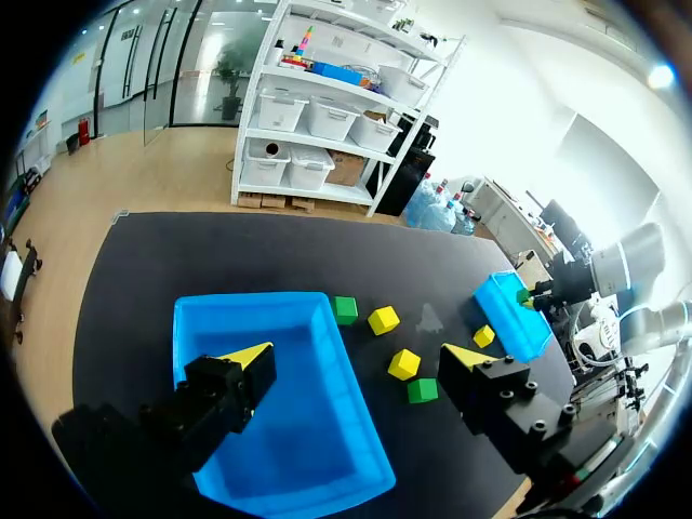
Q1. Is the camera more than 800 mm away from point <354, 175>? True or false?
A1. True

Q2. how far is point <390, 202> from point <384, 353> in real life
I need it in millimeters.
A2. The vector from point <384, 353> to point <390, 202> has a length of 1730 mm.

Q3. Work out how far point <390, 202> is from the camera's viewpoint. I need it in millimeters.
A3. Point <390, 202> is at a depth of 1893 mm.

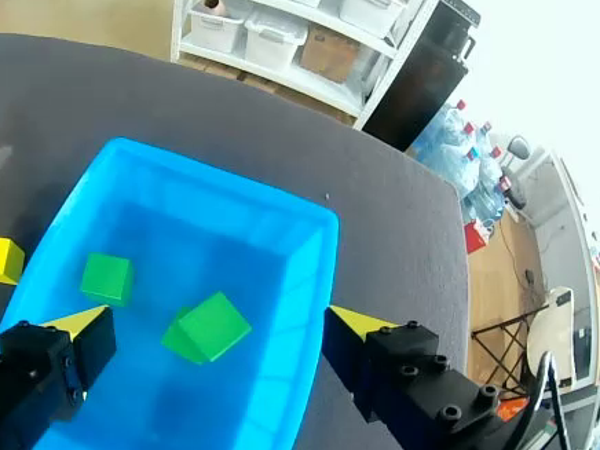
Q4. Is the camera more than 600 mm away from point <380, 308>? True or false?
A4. False

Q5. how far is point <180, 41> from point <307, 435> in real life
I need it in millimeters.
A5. The vector from point <307, 435> to point <180, 41> has a length of 1662 mm.

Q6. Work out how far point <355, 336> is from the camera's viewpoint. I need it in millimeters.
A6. Point <355, 336> is at a depth of 90 mm.

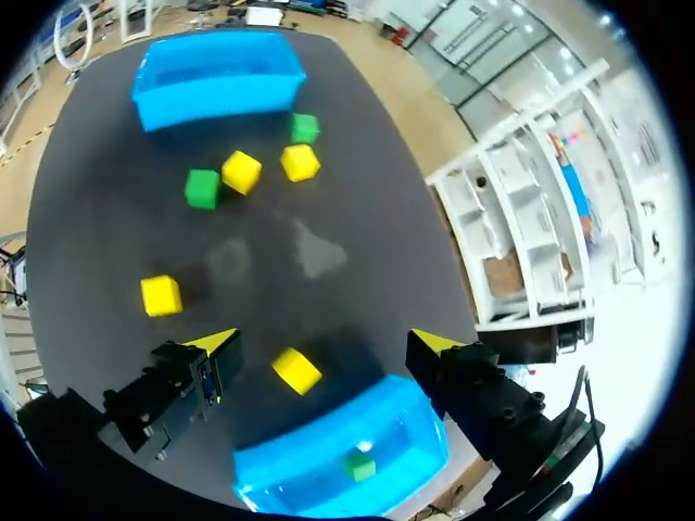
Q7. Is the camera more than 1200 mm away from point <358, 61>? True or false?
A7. True

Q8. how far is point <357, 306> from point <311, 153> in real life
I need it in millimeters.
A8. The vector from point <311, 153> to point <357, 306> has a length of 188 mm.

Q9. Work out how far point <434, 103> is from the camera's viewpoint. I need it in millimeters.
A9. Point <434, 103> is at a depth of 1939 mm.

